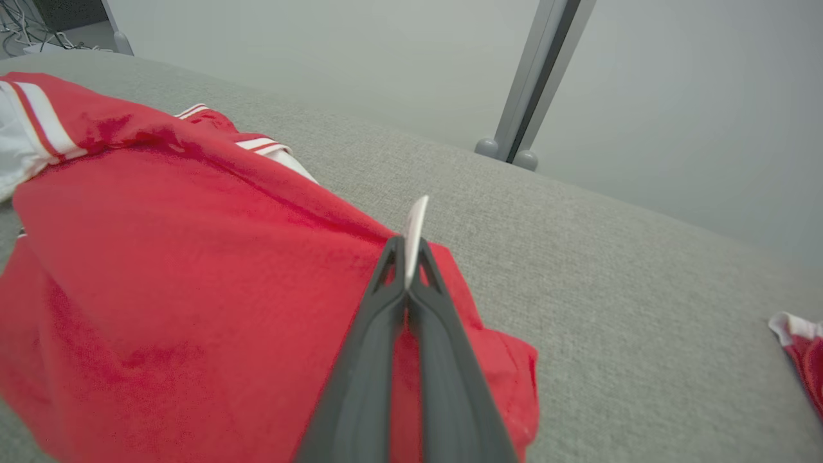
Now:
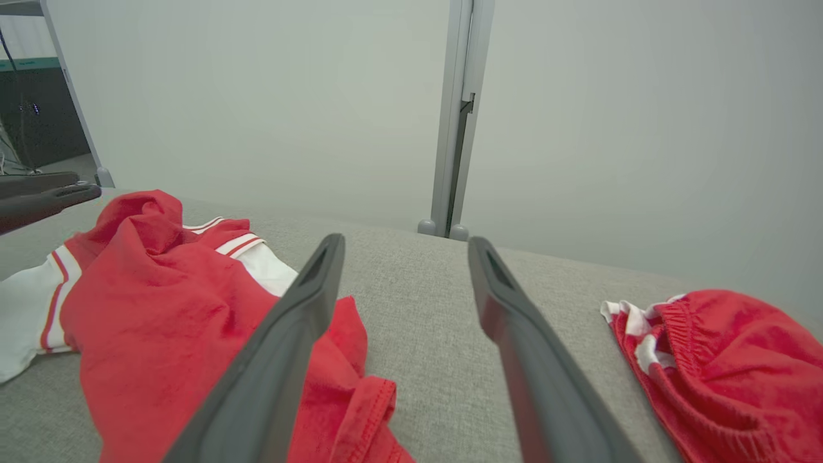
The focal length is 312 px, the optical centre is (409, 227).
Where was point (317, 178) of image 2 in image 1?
[360, 67]
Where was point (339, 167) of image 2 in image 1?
[388, 55]
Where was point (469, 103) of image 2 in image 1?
out of view
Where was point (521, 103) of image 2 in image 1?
out of view
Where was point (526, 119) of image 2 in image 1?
[664, 14]
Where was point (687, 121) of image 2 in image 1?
out of view
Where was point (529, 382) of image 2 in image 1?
on the gripper
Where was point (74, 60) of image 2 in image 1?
out of view
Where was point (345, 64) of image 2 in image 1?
out of view
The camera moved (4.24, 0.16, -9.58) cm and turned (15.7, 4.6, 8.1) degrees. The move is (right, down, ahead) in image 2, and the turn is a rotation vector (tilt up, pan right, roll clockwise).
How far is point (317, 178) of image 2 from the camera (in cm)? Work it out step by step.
Match in image 1: (360, 67)
Lens distortion: small
Without the rotation = (360, 67) rotated by (-15.7, -4.6, -8.1) degrees = (325, 171)
Disparity in x = 325 - 317 = 8 px, too small to triangulate
Depth by eye ~ 70.7 cm
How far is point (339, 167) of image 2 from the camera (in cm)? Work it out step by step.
Match in image 1: (388, 55)
Lens distortion: small
Without the rotation = (388, 55) rotated by (-15.7, -4.6, -8.1) degrees = (350, 158)
Disparity in x = 350 - 339 = 11 px
Pixels from centre = 350 - 409 = -59 px
Depth = (focal length * move right - pixels from centre * move ahead) / disparity = (312 * 4.24 - (-59) * (-9.58)) / 11 = (1322.88 - 565.22) / 11 = 757.66 / 11 = 68.9 cm
